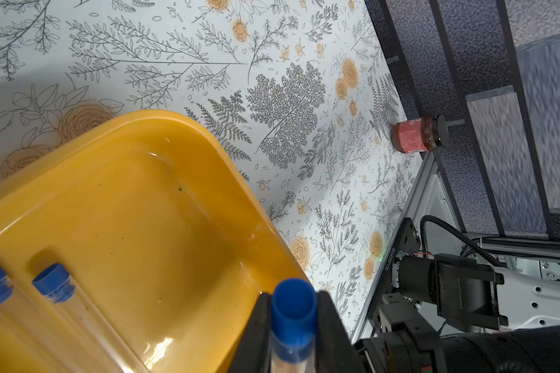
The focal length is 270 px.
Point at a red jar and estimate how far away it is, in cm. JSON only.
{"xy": [417, 135], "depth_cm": 48.1}
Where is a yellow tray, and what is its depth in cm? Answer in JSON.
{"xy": [137, 206], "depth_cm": 21.2}
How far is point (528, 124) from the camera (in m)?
0.521
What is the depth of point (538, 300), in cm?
33.8
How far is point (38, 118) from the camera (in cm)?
18.0
